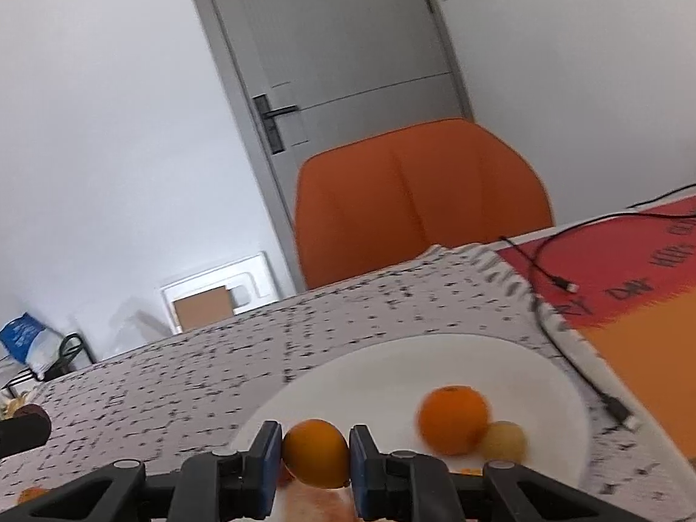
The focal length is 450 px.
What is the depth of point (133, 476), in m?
0.083
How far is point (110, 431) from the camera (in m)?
0.404
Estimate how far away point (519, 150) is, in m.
1.308
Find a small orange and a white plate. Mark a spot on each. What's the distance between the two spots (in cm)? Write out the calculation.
Small orange: at (452, 416), depth ~ 23.5 cm
White plate: at (378, 386), depth ~ 30.6 cm
Gap in the image plane ~ 3.3 cm
Depth gap = 30.6 - 23.5 = 7.1 cm
Distance = sqrt(gap in the image plane**2 + depth gap**2) = sqrt(3.3**2 + 7.1**2) = 7.8 cm
